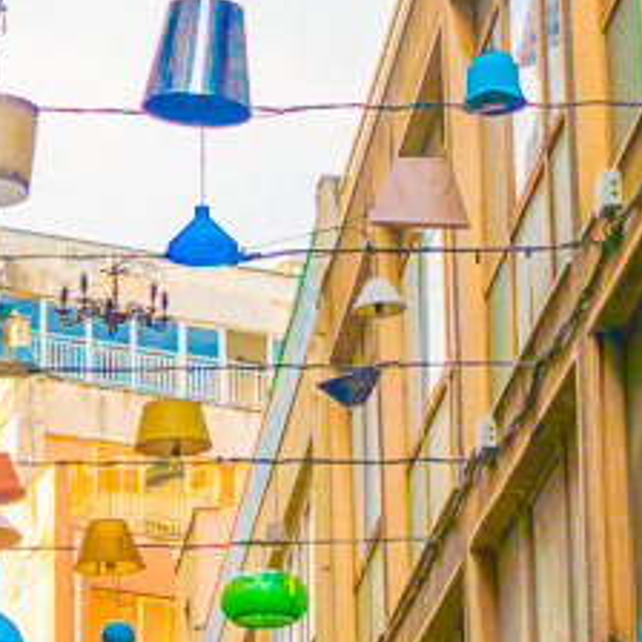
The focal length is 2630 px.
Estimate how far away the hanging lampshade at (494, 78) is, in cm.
1155.5
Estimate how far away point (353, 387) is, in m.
16.172
